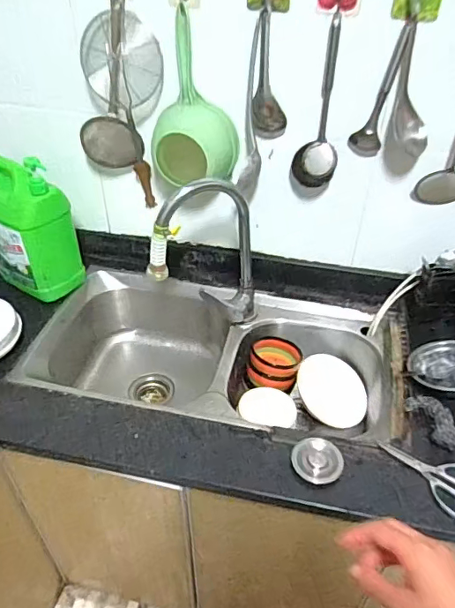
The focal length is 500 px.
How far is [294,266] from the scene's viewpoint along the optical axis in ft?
3.822

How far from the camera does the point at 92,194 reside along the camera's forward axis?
1.198 meters

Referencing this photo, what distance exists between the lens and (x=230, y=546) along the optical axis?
135.8cm

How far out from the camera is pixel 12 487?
1.013 meters

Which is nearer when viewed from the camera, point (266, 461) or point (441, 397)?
point (266, 461)

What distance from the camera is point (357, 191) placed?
1.050m

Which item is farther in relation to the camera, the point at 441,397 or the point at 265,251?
the point at 265,251

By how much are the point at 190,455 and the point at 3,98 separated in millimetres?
854

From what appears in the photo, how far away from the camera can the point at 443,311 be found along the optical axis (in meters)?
1.009

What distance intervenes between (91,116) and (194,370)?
0.620m

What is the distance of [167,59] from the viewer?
37.95 inches

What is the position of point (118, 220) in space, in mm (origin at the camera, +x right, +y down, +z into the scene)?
(-262, -199, 1215)

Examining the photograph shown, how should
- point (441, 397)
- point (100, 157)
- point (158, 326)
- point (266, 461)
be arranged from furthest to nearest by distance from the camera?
point (158, 326) > point (100, 157) > point (441, 397) > point (266, 461)

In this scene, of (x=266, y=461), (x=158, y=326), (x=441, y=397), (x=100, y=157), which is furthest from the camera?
(x=158, y=326)

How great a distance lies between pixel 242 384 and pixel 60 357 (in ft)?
1.347

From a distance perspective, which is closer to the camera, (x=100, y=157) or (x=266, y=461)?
(x=266, y=461)

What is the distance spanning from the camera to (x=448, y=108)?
0.902 meters

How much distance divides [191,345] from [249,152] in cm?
50.5

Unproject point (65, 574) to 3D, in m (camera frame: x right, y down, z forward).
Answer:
(-0.441, 0.740, 1.327)

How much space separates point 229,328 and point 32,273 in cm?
44.3

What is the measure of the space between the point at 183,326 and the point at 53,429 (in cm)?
45.7

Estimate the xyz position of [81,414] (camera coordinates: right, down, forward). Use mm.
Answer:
(-264, 201, 896)

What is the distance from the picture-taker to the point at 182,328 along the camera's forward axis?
1260mm
